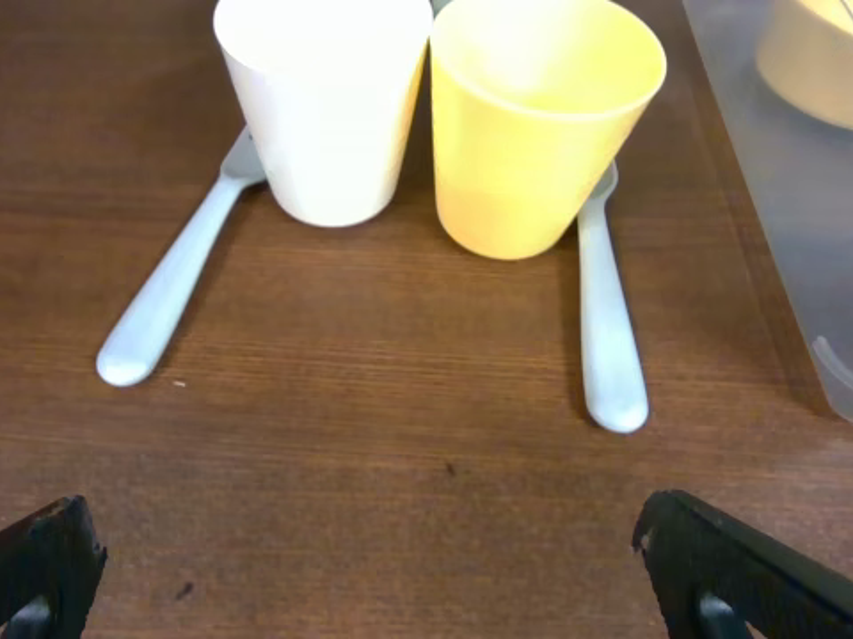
Query: Tell me how far the end effector's fingertips are from the white cup near (324, 55). Use cm.
Result: 18.9 cm
Query: Determine whether the yellow cup near (548, 64) is positioned to the right of the gripper in the frame. Reply YES or NO.
Result: YES
Query: Along the gripper's pointing direction, how far is the fingertip plane from the container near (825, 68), in cm?
Result: 22.4 cm
